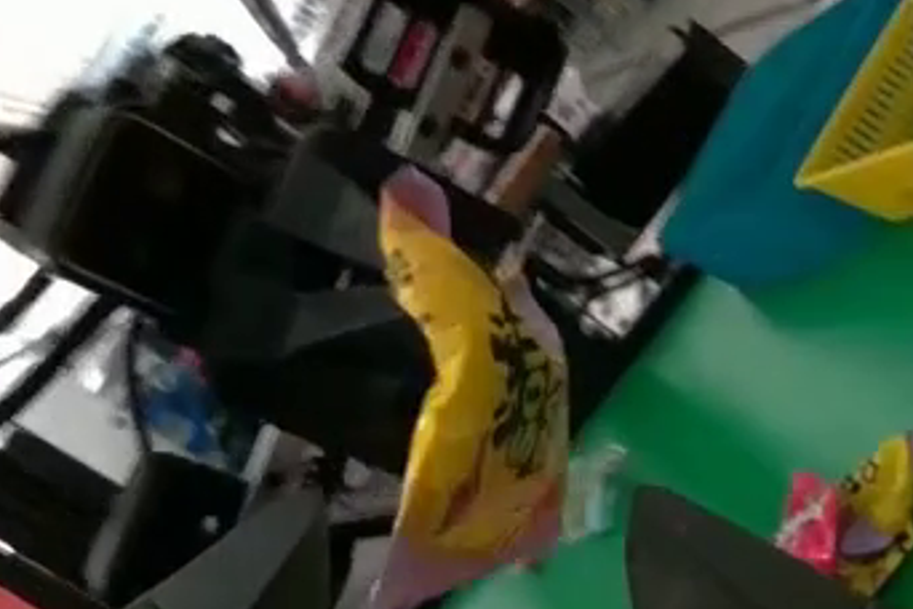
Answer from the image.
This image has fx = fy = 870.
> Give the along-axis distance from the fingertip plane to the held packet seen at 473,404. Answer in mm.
~20 millimeters.
